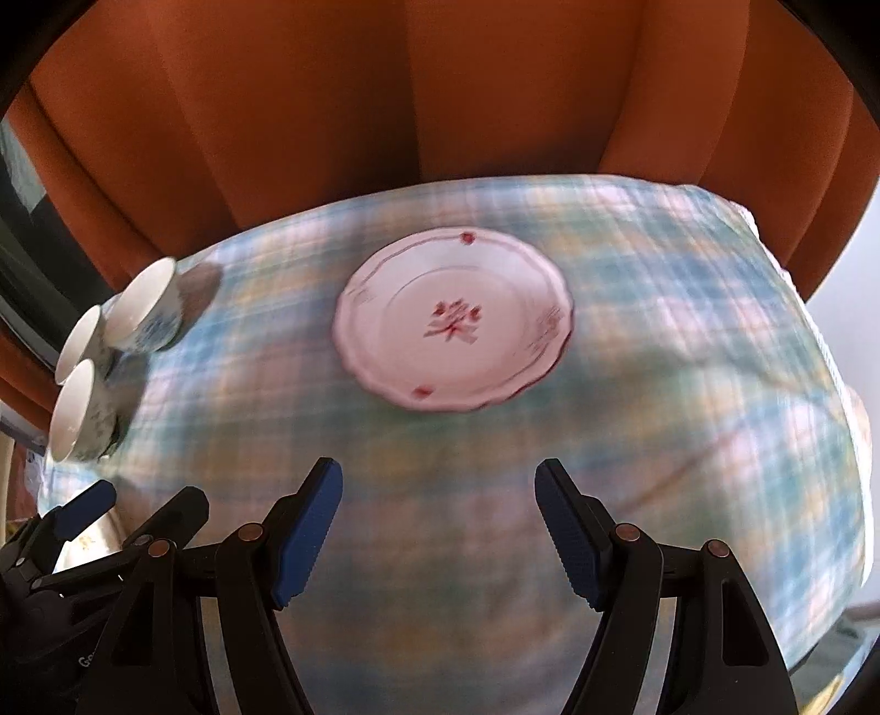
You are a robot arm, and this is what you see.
[request] What would you say the width of the red-patterned plate at (x=457, y=319) is? Answer in mm. Just the number.
[reply] 170
[request] Checking: how far is the plaid tablecloth at (x=688, y=352) from my camera right now? Answer in mm. Just the number.
[reply] 225
